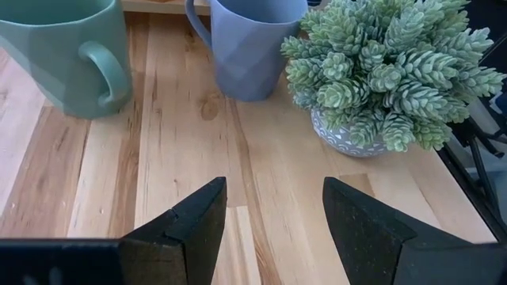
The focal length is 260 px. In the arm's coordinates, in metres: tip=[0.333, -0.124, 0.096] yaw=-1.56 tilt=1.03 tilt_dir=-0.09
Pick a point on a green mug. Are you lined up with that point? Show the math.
Green mug: pixel (64, 35)
Spot straight below the gripper: (245, 257)
Offset right in the picture ≈ -0.137 m
Offset up in the picture ≈ 0.108 m
Picture right, in the arm's axes = (cos(yaw), sin(yaw)) = (cos(-1.56), sin(-1.56)) = (0.011, -1.000)
Picture up, in the arm's axes = (-sin(yaw), cos(yaw)) = (1.000, 0.011)
Move = offset right × picture right + offset up × picture up = -0.137 × (0.011, -1.000) + 0.108 × (1.000, 0.011) = (0.106, 0.138) m
New position = tip + move = (0.333, -0.124) + (0.106, 0.138) = (0.439, 0.014) m
Distance to move = √(0.106² + 0.138²) = 0.174 m
Lined up (within 0.02 m)? 0.174 ≥ 0.02, so no
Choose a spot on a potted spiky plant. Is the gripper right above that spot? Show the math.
Potted spiky plant: pixel (386, 75)
Spot straight below the gripper: (245, 257)
Offset right in the picture ≈ 0.075 m
Offset up in the picture ≈ 0.085 m
Picture right, in the arm's axes = (cos(yaw), sin(yaw)) = (cos(-1.56), sin(-1.56)) = (0.011, -1.000)
Picture up, in the arm's axes = (-sin(yaw), cos(yaw)) = (1.000, 0.011)
Move = offset right × picture right + offset up × picture up = 0.075 × (0.011, -1.000) + 0.085 × (1.000, 0.011) = (0.086, -0.074) m
New position = tip + move = (0.333, -0.124) + (0.086, -0.074) = (0.419, -0.198) m
Distance to move = √(0.086² + (-0.074)²) = 0.113 m
Lined up (within 0.02 m)? 0.113 ≥ 0.02, so no
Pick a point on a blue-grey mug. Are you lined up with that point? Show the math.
Blue-grey mug: pixel (252, 24)
Spot straight below the gripper: (245, 257)
Offset right in the picture ≈ -0.011 m (measured in the arm's xy plane; from this camera angle, the point appears right of the landing spot)
Offset up in the picture ≈ 0.151 m
Picture right, in the arm's axes = (cos(yaw), sin(yaw)) = (cos(-1.56), sin(-1.56)) = (0.011, -1.000)
Picture up, in the arm's axes = (-sin(yaw), cos(yaw)) = (1.000, 0.011)
Move = offset right × picture right + offset up × picture up = -0.011 × (0.011, -1.000) + 0.151 × (1.000, 0.011) = (0.151, 0.013) m
New position = tip + move = (0.333, -0.124) + (0.151, 0.013) = (0.484, -0.111) m
Distance to move = √(0.151² + 0.013²) = 0.152 m
Lined up (within 0.02 m)? 0.152 ≥ 0.02, so no
